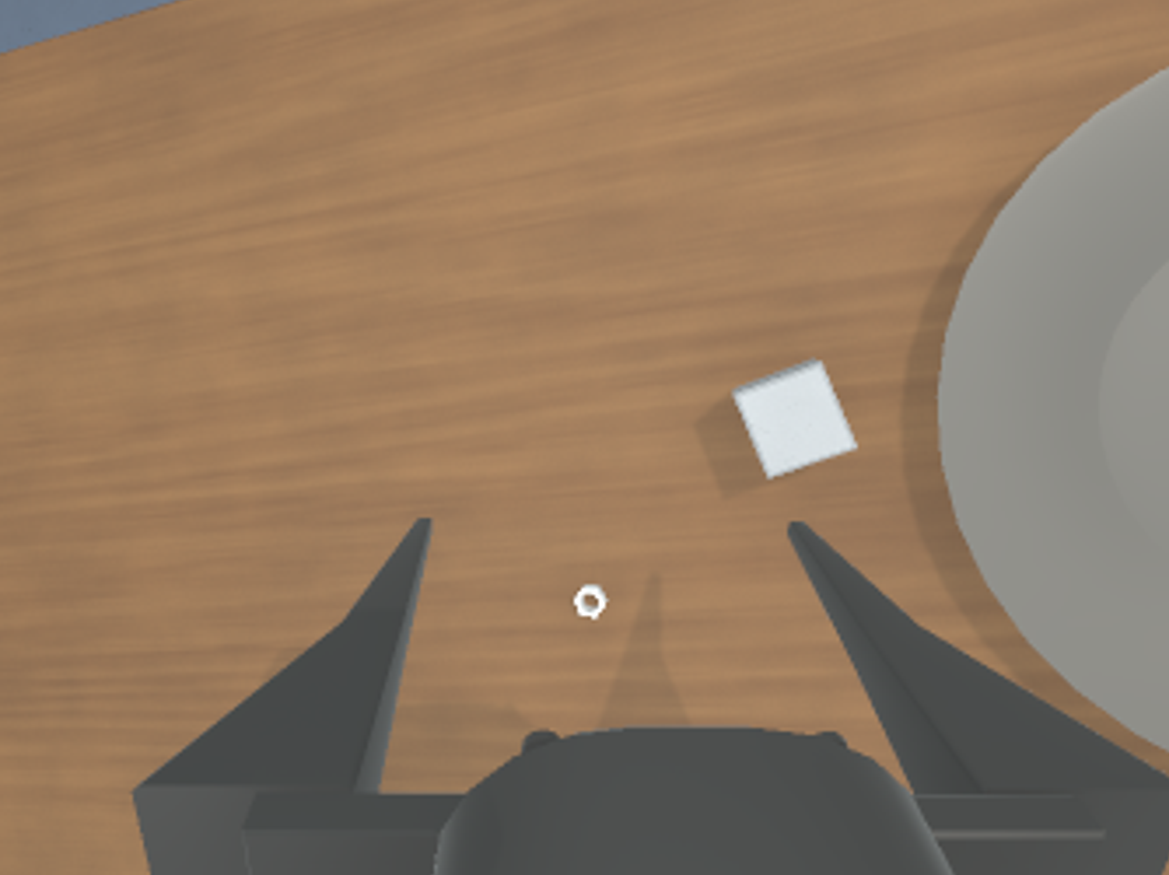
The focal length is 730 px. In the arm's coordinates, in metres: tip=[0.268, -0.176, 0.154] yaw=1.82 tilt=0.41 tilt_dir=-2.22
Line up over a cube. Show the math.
Cube: pixel (792, 418)
Spot straight below the gripper: (651, 462)
Offset right in the picture ~ 0.044 m
Offset up in the picture ~ 0.020 m
Picture right, in the arm's axes = (cos(yaw), sin(yaw)) = (cos(1.82), sin(1.82)) = (-0.247, 0.969)
Picture up, in the arm's axes = (-sin(yaw), cos(yaw)) = (-0.969, -0.247)
Move = offset right * picture right + offset up * picture up = 0.044 * (-0.247, 0.969) + 0.020 * (-0.969, -0.247) = (-0.030, 0.038) m
Target = tip + move = (0.268, -0.176) + (-0.030, 0.038) = (0.238, -0.138) m
Length of the move = sqrt((-0.030)**2 + 0.038**2) = 0.048 m
Lined up already (within 0.02 m)? 0.048 >= 0.02, so no
